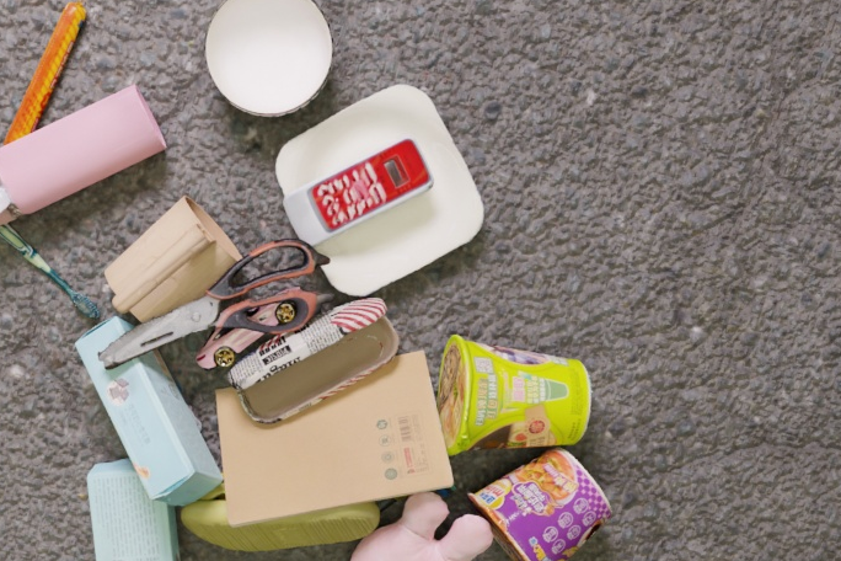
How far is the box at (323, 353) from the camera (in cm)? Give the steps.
Edge pixels: (239, 400), (391, 322)
Actual span ≈ 16.0 cm
Span in the image = √((391 − 239)² + (400 − 322)²) = 171 px
Focal length ≈ 1130 px
Depth = focal length × actual span ÷ span in the image = 1130 × 16.0 ÷ 171 = 105.7 cm
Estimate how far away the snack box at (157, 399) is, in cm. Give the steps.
Edge pixels: (104, 320), (194, 501)
Actual span ≈ 18.6 cm
Span in the image = √((194 − 104)² + (501 − 320)²) = 202 px
Depth = focal length × actual span ÷ span in the image = 1130 × 18.6 ÷ 202 = 104.0 cm
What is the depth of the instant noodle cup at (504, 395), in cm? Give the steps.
Edge pixels: (436, 395), (591, 395)
Actual span ≈ 14.4 cm
Span in the image = 591 − 436 = 155 px
Depth = focal length × actual span ÷ span in the image = 1130 × 14.4 ÷ 155 = 105.0 cm
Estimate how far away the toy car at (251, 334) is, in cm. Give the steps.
Edge pixels: (196, 360), (315, 293)
Actual span ≈ 12.9 cm
Span in the image = √((315 − 196)² + (360 − 293)²) = 137 px
Depth = focal length × actual span ÷ span in the image = 1130 × 12.9 ÷ 137 = 106.4 cm
